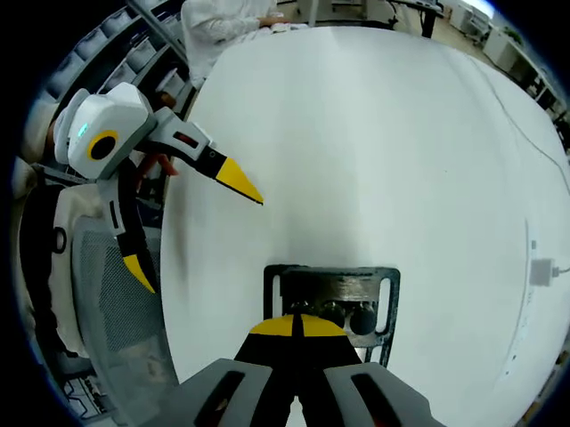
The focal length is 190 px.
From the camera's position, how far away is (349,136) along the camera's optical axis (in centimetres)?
19.6

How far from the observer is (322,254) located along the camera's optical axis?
18.6 centimetres

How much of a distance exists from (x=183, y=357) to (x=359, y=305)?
0.28m

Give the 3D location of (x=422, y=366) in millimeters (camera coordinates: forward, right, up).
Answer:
(140, 151, -166)

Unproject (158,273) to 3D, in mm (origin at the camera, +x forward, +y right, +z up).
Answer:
(250, -233, -79)

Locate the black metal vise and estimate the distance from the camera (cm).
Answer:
(330, 287), 13.8 cm

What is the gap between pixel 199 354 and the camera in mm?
202

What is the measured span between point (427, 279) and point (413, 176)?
11.3 centimetres

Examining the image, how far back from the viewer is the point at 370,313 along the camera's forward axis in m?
0.11

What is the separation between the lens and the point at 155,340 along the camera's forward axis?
8.52 inches

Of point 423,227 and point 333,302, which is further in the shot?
point 423,227

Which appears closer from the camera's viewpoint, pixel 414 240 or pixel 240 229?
pixel 414 240

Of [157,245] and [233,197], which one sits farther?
[157,245]

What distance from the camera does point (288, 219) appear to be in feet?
0.65

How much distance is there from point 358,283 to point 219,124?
0.28 metres

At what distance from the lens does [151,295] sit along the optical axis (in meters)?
0.24

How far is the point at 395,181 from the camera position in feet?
0.59
